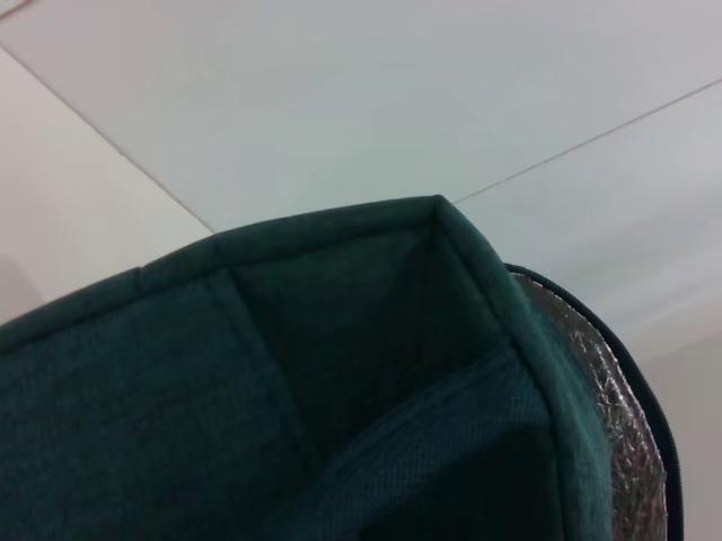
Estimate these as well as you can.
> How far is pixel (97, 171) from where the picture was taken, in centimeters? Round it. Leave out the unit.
43
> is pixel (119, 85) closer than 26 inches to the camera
Yes.
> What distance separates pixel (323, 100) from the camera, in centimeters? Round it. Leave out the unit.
48
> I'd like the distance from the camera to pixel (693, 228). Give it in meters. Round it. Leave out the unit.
0.89
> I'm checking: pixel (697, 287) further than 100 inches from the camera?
No.
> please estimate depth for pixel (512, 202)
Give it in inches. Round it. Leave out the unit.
27
